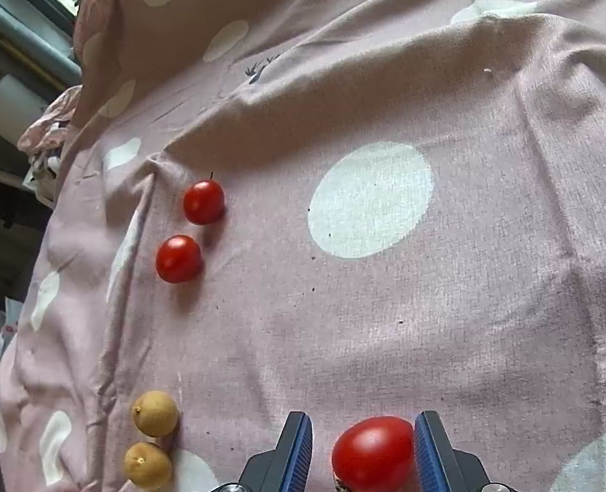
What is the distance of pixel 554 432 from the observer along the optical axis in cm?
9.3

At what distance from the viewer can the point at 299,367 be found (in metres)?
0.16

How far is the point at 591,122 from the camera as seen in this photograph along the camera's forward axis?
115 millimetres

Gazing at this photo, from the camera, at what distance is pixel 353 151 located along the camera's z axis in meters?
0.21

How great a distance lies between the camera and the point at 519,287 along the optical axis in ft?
0.40

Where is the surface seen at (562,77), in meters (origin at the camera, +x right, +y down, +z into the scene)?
(0.106, -0.081, 0.128)

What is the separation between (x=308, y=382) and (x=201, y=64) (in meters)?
0.40

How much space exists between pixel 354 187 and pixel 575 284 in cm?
12.0

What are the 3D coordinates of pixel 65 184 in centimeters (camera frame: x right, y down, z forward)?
(-33.9, -10.3, 46.9)

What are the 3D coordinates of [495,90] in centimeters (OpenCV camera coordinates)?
(9.4, -8.6, 17.0)

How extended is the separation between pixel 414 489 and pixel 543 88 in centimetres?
17.3

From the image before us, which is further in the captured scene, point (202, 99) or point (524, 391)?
point (202, 99)

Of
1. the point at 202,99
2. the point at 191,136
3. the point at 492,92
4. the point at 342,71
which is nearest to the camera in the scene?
the point at 492,92

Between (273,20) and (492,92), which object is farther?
(273,20)

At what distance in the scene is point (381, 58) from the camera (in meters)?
0.20

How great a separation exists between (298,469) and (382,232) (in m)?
0.12

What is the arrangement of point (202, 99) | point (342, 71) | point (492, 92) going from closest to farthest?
point (492, 92), point (342, 71), point (202, 99)

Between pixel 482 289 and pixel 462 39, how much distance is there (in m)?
0.14

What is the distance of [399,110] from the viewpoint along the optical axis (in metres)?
0.20

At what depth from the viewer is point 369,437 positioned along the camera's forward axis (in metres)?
0.11

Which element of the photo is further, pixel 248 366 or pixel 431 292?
pixel 248 366

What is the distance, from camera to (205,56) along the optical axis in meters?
0.42

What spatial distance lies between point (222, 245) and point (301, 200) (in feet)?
0.18
